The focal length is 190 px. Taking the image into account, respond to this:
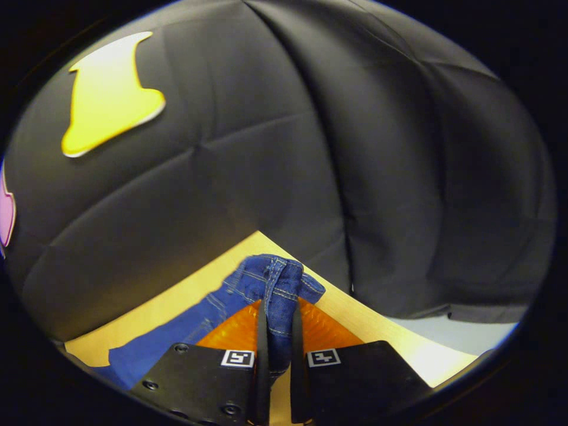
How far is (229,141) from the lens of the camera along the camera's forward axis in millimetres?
269

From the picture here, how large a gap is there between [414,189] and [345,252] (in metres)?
0.30

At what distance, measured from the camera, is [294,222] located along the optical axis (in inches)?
16.15

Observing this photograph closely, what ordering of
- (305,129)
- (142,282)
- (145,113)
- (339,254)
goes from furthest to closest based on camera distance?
(339,254), (305,129), (142,282), (145,113)

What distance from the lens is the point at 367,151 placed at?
0.35 meters

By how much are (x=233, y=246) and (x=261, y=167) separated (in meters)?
0.17

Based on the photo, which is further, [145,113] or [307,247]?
[307,247]

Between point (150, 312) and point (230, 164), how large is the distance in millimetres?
331

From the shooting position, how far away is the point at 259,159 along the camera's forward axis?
1.030 feet

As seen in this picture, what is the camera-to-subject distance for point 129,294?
22.5cm

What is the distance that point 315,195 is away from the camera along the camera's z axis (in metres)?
0.42

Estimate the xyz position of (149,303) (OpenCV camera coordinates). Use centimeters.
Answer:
(-25.2, 19.3, 25.1)

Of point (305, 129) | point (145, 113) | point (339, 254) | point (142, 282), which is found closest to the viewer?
point (145, 113)

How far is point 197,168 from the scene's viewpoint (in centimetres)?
25.0

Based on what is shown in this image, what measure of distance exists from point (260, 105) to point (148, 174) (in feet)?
0.72

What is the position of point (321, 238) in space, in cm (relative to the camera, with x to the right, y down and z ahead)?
(9.7, 7.3, 47.4)

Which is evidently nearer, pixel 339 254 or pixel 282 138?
pixel 282 138

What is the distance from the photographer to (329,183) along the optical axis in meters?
0.44

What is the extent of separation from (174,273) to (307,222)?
306mm

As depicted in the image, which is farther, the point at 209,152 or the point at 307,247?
the point at 307,247

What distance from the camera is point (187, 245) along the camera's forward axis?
0.912 feet

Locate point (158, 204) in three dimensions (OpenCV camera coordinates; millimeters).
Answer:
(-178, -15, 227)

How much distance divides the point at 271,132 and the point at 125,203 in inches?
10.74
